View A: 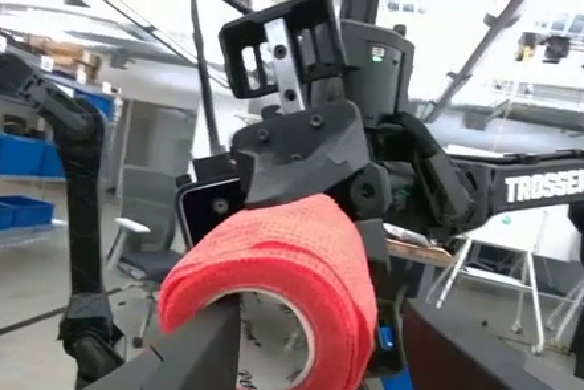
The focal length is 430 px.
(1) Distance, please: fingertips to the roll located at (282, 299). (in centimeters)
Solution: 1.9 centimetres
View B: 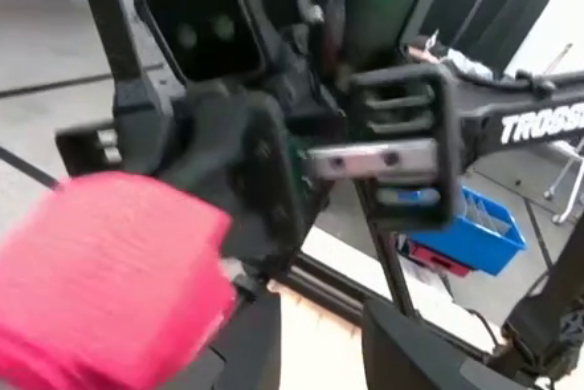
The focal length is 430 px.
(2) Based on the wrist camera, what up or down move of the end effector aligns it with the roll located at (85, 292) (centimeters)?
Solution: 1.9 centimetres up
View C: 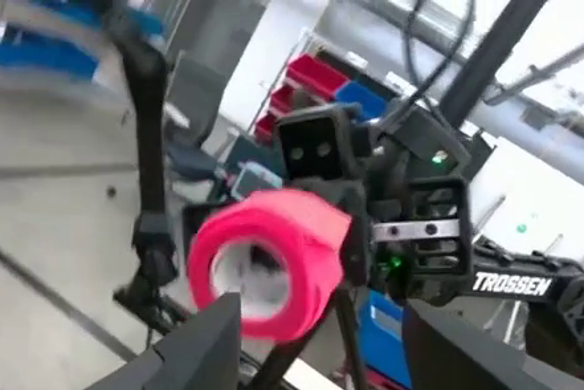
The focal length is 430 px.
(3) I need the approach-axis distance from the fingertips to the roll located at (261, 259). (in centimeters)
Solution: 4.5 centimetres
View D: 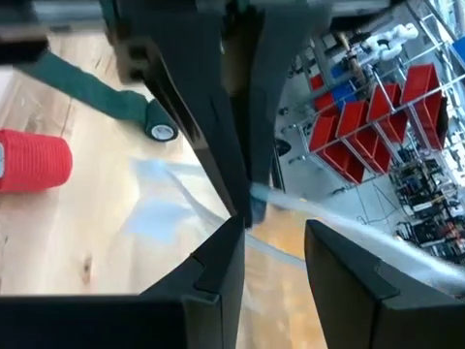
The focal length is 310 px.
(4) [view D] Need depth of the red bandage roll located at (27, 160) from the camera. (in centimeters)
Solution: 25.5 centimetres
